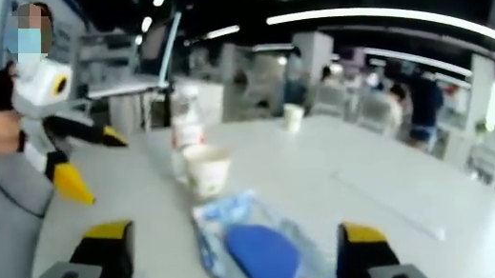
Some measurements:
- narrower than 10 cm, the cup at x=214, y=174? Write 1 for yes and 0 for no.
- 1
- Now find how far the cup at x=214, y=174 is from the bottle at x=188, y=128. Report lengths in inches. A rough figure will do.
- approx. 4 in
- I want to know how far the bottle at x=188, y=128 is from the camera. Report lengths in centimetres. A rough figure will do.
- approx. 33 cm
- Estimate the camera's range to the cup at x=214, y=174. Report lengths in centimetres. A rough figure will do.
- approx. 29 cm
